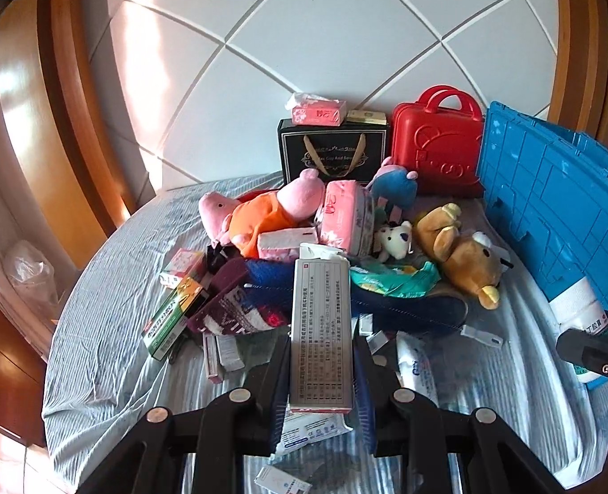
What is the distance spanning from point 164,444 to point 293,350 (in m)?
0.07

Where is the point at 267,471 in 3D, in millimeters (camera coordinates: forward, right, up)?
(242, -48, -262)

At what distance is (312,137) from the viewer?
649mm

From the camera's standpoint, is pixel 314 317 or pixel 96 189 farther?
pixel 96 189

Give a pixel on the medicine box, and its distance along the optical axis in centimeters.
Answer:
(320,329), 11.3 centimeters

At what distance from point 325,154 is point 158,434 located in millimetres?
692

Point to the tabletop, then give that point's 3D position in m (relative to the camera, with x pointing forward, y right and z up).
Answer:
(96, 373), at (0.372, -0.406, -0.227)

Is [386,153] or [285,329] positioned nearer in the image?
[285,329]

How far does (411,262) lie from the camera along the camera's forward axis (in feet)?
1.35

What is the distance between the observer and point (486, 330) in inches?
14.94

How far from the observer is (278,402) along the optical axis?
8.1 cm

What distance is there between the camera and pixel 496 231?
1.809 feet

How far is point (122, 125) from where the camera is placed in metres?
0.71

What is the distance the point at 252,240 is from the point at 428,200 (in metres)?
0.49

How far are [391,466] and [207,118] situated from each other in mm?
917

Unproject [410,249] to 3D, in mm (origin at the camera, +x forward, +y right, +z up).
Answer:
(406, 166, -1)

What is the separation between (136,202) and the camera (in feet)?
2.86

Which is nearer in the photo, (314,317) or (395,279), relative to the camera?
(314,317)

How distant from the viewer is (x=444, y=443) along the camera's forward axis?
0.05 meters
